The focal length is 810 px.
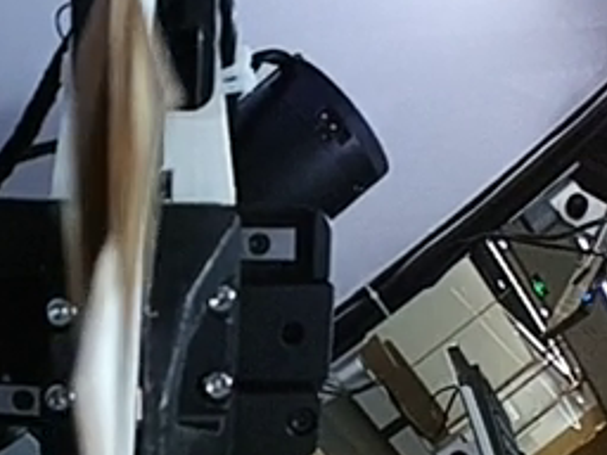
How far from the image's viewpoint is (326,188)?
289mm

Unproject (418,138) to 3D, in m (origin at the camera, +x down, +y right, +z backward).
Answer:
(-0.082, 0.110, -0.771)

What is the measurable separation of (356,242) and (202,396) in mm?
611

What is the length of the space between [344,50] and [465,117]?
5.45 inches

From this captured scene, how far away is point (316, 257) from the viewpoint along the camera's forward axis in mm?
227

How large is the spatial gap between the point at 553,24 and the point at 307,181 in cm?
56.8

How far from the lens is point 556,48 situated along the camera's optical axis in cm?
77.3

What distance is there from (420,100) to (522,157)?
5.02 inches

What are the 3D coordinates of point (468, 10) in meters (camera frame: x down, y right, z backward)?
(-0.198, 0.160, -0.742)

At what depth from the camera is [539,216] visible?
0.802 m

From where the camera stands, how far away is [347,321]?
0.801 metres

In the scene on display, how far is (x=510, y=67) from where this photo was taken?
2.520 feet

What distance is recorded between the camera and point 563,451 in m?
5.581

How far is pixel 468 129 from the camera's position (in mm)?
779

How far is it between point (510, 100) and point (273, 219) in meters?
0.604

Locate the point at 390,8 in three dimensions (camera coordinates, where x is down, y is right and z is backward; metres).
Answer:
(-0.196, 0.083, -0.725)

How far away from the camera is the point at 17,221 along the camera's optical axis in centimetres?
19.8
